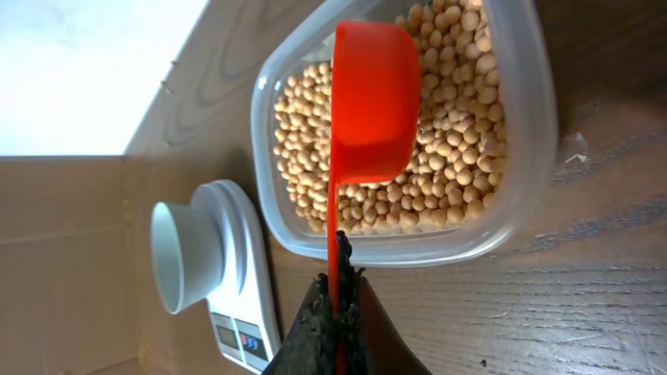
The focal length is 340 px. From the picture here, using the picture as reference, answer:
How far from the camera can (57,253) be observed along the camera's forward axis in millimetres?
919

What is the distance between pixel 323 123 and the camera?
0.183 metres

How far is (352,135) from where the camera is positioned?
0.364 feet

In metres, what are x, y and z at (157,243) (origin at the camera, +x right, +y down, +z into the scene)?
(-0.208, 0.069, 0.406)

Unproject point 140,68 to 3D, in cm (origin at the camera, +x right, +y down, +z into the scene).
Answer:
(-32.8, -20.3, 57.9)

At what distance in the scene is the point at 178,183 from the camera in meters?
0.599

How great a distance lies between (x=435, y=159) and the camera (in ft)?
0.484

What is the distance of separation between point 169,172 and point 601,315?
2.166ft

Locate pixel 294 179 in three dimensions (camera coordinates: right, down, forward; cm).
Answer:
(-2.1, -0.4, 20.3)

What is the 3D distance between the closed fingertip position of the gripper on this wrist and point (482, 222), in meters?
0.059

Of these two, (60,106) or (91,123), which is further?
(91,123)

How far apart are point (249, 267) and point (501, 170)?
283 mm

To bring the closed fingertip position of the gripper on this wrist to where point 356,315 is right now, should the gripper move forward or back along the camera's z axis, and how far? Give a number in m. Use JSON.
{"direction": "back", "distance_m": 0.025}

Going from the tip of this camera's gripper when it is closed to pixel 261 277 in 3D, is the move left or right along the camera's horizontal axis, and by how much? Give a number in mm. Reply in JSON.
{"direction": "left", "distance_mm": 70}

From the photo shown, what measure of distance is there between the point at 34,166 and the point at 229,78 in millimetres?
866

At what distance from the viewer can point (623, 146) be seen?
0.434ft

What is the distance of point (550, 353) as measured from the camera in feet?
0.515

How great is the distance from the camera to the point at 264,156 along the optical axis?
211mm

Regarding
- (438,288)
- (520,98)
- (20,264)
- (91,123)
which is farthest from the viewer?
(20,264)

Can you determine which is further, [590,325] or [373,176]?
[590,325]

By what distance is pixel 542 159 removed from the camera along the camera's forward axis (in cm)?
9.6

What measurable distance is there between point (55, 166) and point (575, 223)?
47.07 inches

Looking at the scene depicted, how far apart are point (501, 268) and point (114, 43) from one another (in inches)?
22.92

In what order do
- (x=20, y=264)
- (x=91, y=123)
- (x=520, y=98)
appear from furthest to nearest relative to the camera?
(x=20, y=264) → (x=91, y=123) → (x=520, y=98)

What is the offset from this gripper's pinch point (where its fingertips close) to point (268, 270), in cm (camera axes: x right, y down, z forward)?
(-6.4, 5.3, 25.8)

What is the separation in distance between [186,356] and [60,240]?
57.7 cm

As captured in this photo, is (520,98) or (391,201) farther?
(391,201)
